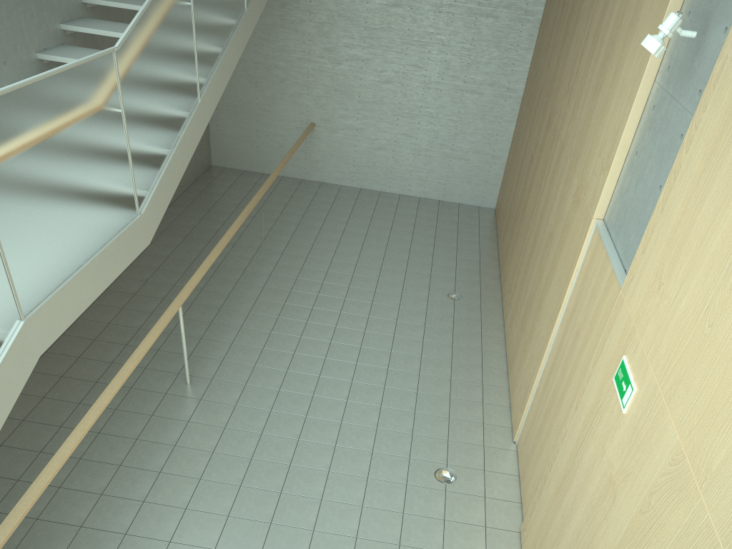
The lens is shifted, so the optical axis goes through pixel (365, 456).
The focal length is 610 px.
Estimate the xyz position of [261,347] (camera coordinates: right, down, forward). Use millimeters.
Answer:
(-1070, -1109, 6206)

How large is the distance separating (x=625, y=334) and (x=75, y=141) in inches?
127

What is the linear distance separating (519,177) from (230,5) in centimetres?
397

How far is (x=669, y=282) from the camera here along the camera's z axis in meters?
2.73

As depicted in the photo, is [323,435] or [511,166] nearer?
[323,435]

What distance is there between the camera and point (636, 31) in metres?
3.84

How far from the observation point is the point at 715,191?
2.44 metres

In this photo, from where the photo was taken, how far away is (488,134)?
9145 millimetres

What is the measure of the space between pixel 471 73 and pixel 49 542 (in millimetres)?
8384

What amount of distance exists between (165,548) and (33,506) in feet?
3.45

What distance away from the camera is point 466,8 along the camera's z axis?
8.18 m

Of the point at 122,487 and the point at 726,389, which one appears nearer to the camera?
the point at 726,389

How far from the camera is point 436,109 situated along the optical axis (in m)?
9.03

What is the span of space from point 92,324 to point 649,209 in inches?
205

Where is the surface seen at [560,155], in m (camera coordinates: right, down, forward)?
(1.77, -2.74, 5.53)

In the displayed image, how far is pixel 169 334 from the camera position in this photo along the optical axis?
245 inches

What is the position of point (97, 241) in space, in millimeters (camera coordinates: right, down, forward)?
(-1706, -1362, 3859)

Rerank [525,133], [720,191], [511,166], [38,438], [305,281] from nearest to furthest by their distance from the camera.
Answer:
1. [720,191]
2. [38,438]
3. [305,281]
4. [525,133]
5. [511,166]

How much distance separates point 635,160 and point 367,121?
6.67m

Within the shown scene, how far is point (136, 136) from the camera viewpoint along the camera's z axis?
4.14m

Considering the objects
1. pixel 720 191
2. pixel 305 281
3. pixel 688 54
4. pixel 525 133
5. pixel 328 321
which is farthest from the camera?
pixel 525 133

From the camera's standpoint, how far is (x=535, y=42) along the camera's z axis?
8331 mm

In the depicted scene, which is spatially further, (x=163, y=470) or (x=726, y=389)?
(x=163, y=470)
